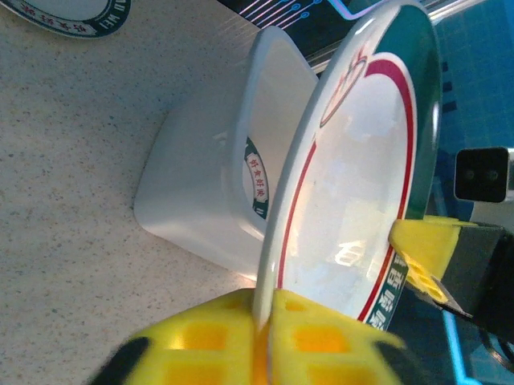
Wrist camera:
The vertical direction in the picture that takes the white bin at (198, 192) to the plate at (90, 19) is up.
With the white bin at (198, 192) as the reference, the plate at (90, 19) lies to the left in the picture.
